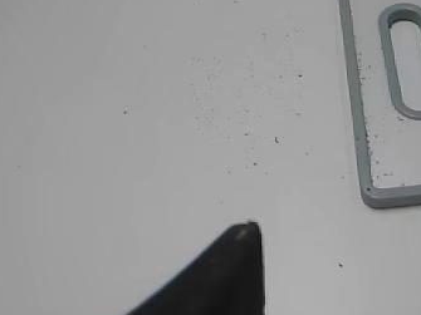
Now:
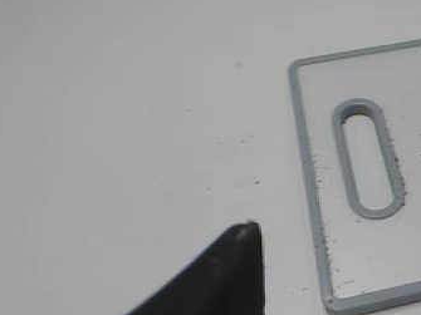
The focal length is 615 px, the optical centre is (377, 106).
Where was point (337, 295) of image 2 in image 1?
[376, 185]
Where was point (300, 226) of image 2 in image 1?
[341, 121]
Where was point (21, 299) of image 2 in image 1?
[60, 162]
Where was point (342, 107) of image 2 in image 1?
[390, 10]
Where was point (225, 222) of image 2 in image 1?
[265, 110]
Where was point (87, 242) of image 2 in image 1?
[127, 116]
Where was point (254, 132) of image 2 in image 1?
[298, 27]
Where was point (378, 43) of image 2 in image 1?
out of view
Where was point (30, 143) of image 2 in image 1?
[74, 18]
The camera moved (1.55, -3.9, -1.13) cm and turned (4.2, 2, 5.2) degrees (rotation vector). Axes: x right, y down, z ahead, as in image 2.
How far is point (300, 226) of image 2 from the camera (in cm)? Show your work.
In image 1: (341, 121)
Lens distortion: small
Without the rotation = (341, 121) rotated by (-4.2, -2, -5.2) degrees = (323, 171)
Parallax in y = 171 - 226 = -55 px
Pixels from centre = 171 - 106 = 65 px
Depth = (focal length * move down - pixels from centre * move ahead) / parallax = (615 * (-3.9) - 65 * (-1.13)) / (-55) = (-2398.5 - (-73.45)) / (-55) = -2325.05 / (-55) = 42.3 cm
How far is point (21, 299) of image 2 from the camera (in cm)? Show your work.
In image 1: (60, 162)
Lens distortion: too large to triangulate
Depth ~ 38.4 cm
